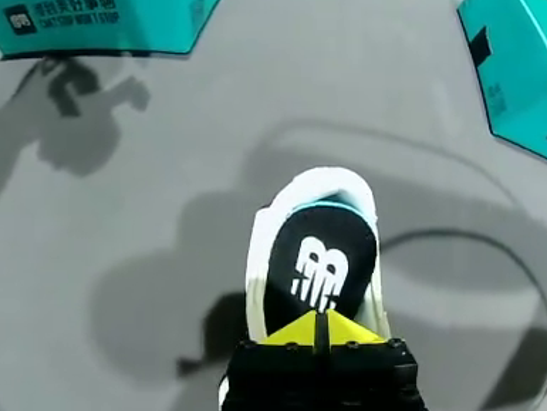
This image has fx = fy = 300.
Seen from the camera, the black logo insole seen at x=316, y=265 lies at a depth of 6.5 in.
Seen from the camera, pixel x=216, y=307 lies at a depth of 9.5 in.
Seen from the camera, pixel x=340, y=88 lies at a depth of 12.3 in.
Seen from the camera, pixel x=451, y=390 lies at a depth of 9.0 in.
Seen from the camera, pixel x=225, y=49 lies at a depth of 12.4 in.
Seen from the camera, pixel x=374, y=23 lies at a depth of 13.9 in.
